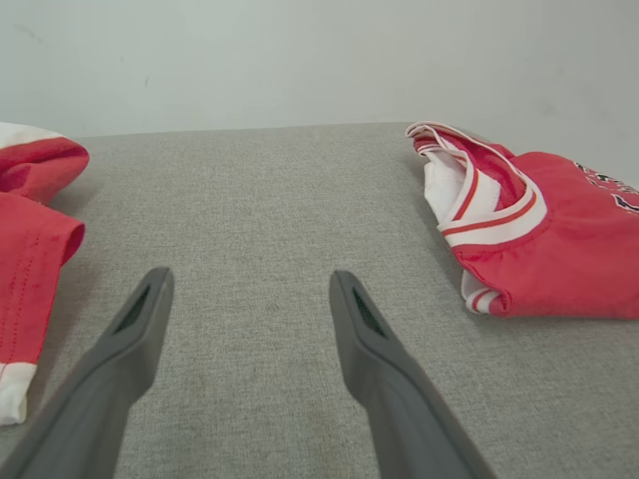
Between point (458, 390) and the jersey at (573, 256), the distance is 106 millimetres.
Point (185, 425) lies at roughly 158 millimetres from the camera.
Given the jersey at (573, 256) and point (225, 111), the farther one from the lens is point (225, 111).
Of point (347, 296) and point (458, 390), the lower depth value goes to point (347, 296).
